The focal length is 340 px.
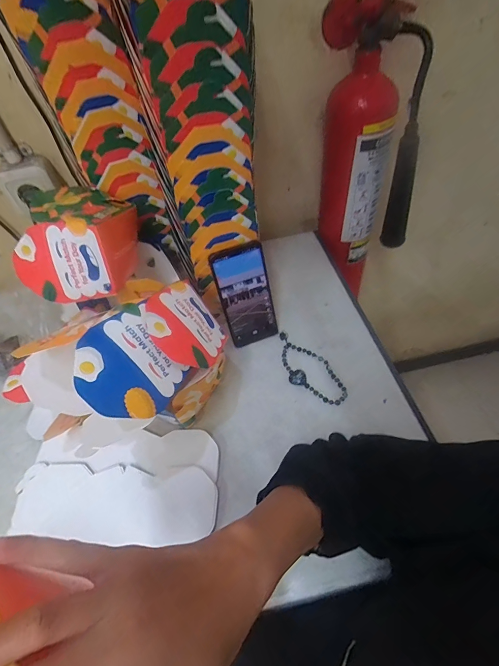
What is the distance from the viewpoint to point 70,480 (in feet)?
1.42

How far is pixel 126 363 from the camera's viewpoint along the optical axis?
30.1 cm

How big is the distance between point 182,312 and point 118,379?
10.9 cm

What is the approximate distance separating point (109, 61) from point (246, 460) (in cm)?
49.6

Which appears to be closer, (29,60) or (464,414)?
(29,60)

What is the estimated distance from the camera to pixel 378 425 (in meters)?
0.46

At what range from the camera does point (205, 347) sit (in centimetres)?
37.1

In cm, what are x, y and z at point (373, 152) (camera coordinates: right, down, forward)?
(20.8, -30.3, 56.7)

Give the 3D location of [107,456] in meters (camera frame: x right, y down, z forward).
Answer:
(-0.188, 0.164, 0.450)

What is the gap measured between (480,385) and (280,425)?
4.510 ft

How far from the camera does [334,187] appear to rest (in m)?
0.66

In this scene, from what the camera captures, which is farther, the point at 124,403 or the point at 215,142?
the point at 215,142

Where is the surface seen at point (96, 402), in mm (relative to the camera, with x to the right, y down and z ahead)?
(-122, 55, 268)

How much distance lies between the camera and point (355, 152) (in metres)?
0.57

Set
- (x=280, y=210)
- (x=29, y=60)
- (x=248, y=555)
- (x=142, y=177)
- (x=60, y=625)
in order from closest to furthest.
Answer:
1. (x=60, y=625)
2. (x=248, y=555)
3. (x=29, y=60)
4. (x=142, y=177)
5. (x=280, y=210)

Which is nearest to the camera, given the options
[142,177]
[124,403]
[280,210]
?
[124,403]

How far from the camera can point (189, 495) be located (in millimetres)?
416

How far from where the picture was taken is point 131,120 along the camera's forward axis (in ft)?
1.39

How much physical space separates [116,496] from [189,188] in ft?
1.26

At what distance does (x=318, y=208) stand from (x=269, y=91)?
9.36 inches

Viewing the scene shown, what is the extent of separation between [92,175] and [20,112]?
0.21m

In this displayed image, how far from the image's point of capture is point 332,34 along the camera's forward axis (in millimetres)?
519
